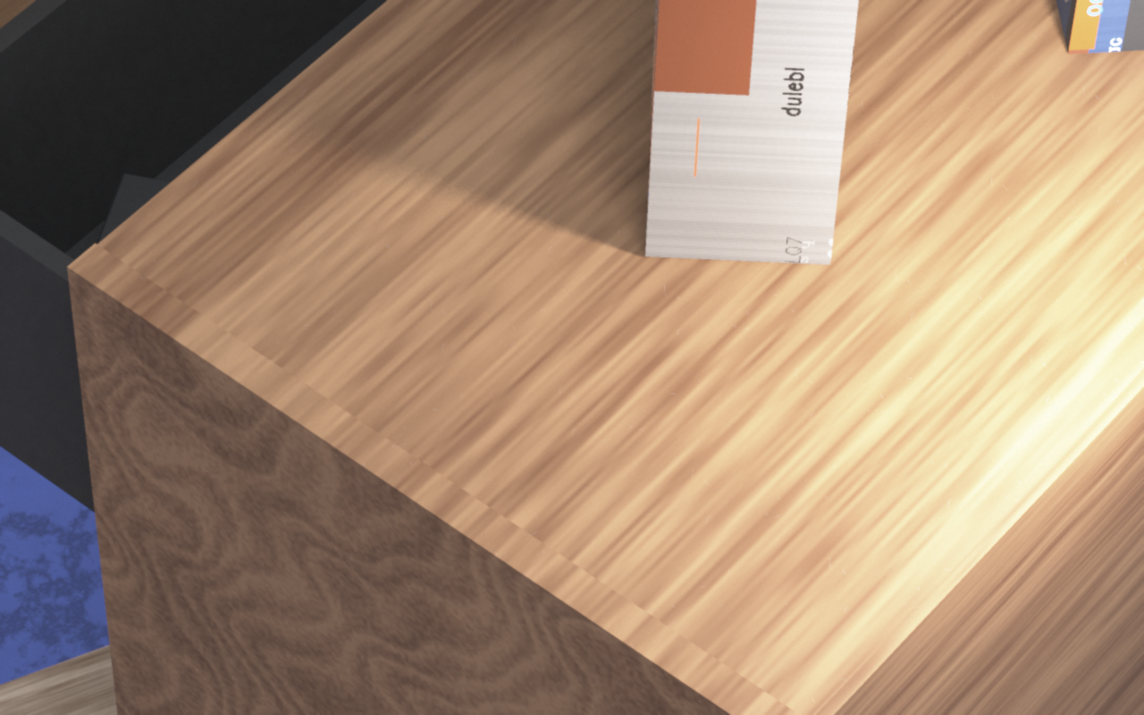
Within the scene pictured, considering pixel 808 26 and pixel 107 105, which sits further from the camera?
pixel 107 105

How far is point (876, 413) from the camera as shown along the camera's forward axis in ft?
4.170

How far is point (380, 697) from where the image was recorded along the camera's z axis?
4.407 ft

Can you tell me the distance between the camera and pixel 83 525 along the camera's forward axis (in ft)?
9.385

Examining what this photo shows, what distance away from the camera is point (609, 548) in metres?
1.236

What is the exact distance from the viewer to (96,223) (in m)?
1.530

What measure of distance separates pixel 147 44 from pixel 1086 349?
0.389 m

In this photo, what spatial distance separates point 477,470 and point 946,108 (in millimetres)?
213

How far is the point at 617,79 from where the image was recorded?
4.452 feet

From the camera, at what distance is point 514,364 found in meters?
1.280

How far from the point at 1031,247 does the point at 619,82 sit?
14.7 cm

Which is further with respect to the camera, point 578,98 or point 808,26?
point 578,98

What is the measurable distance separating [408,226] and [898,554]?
0.642 ft

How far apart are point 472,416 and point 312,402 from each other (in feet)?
0.161

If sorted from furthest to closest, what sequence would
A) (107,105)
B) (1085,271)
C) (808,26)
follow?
(107,105) → (1085,271) → (808,26)

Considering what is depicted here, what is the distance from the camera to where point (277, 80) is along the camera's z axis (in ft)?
5.182

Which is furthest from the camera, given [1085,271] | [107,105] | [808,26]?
[107,105]

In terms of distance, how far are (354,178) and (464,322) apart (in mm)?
69

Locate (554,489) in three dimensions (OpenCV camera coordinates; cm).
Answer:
(-0.5, 4.0, 125.0)

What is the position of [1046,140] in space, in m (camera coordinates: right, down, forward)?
(0.153, -0.070, 1.344)

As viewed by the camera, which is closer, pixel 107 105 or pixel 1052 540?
pixel 1052 540

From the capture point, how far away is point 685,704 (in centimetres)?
121.3

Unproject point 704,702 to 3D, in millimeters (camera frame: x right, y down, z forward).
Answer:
(38, 100, 1204)
